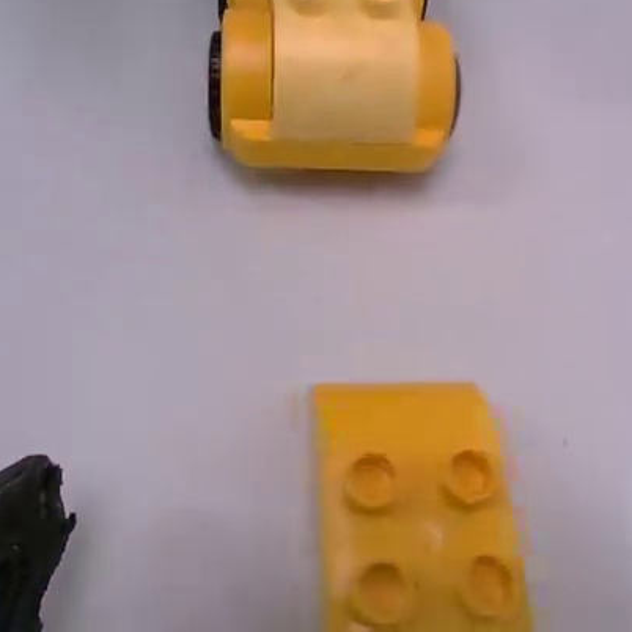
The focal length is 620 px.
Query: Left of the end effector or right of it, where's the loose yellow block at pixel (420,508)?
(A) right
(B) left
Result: (A) right
